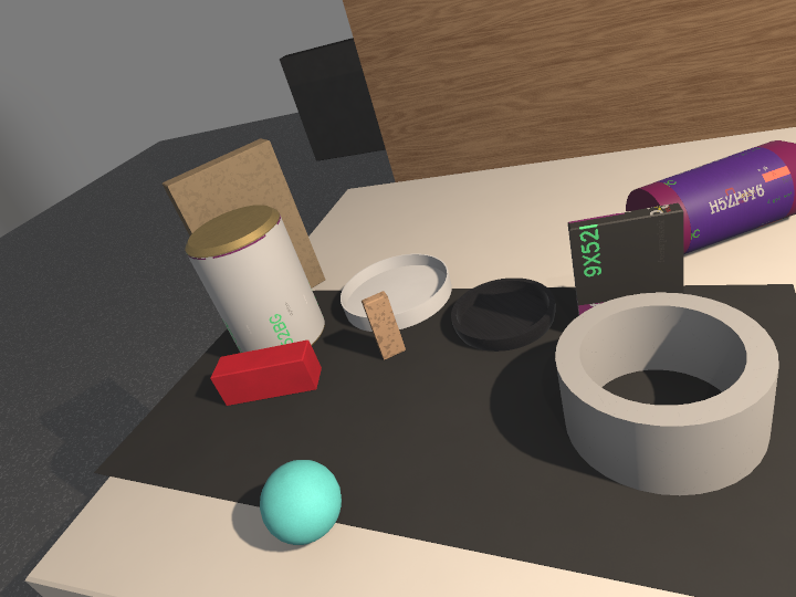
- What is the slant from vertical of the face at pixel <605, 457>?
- 0 degrees
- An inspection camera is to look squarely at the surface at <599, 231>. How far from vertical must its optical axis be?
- 89 degrees
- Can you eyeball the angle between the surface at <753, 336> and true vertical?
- 90 degrees
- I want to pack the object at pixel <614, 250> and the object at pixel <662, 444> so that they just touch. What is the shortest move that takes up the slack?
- 2.5cm
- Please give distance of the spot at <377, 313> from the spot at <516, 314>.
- 10.4cm
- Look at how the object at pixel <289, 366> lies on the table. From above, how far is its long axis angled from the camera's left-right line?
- 2 degrees
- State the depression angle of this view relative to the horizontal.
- 32 degrees
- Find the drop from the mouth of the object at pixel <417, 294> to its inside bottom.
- 1.1cm
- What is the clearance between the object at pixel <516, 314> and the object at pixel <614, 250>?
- 1.8cm
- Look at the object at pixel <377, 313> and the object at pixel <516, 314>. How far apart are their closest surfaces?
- 3.9cm
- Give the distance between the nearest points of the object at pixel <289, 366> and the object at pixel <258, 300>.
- 1.2cm
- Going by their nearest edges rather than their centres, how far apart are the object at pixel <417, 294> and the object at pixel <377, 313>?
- 2.1cm
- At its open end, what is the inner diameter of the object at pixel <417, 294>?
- 9.2cm
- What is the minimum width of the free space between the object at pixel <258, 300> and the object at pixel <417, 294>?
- 1.8cm
